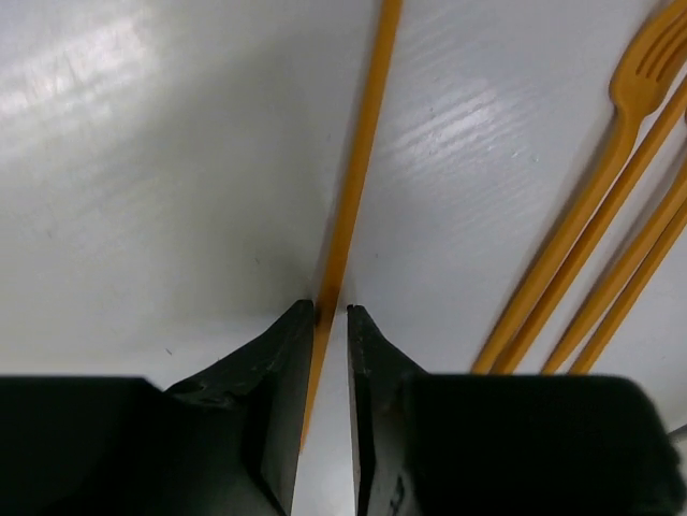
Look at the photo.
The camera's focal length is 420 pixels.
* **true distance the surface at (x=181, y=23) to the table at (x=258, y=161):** 4 cm.
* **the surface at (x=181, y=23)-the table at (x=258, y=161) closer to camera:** The surface at (x=181, y=23).
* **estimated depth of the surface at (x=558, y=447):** 3 cm.
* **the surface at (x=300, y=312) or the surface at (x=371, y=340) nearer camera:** The surface at (x=371, y=340).
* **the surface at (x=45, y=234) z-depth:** 11 cm.
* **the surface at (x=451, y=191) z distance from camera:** 14 cm.
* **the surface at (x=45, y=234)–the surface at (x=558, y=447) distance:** 13 cm.
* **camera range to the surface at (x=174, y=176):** 11 cm.
